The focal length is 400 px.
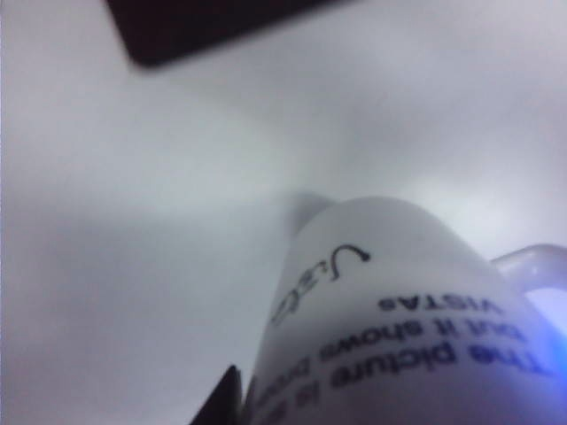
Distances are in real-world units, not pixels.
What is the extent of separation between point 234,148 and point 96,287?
3.50 inches

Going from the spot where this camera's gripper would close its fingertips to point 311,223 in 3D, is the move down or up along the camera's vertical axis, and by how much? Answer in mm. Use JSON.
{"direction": "up", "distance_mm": 33}

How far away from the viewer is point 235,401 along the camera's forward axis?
0.087 meters

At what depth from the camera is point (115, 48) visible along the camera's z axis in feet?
0.588

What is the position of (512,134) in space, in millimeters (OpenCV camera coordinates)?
(105, -38, 192)

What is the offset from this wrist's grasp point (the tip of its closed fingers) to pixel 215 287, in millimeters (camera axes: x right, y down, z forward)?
(-26, -4, 91)

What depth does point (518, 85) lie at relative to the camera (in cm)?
19.2

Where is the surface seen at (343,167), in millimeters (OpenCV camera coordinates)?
(24, -21, 188)

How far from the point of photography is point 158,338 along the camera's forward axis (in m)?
0.186

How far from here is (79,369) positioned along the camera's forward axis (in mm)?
184

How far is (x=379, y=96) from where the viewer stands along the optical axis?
18.8 cm

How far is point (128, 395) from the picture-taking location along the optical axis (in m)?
0.187

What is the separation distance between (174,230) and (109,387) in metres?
0.078

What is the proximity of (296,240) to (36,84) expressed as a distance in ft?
0.437

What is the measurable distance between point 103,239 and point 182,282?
40 mm

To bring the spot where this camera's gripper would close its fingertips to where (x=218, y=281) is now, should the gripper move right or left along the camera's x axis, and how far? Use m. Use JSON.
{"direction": "left", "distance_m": 0.024}

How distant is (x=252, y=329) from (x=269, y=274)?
27 millimetres

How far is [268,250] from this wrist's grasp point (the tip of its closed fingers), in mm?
94

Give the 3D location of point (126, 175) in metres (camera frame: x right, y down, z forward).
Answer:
(-0.074, -0.017, 0.182)

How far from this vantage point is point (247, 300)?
0.188 meters

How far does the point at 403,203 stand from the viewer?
0.618ft

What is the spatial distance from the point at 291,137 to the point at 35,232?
0.400 feet
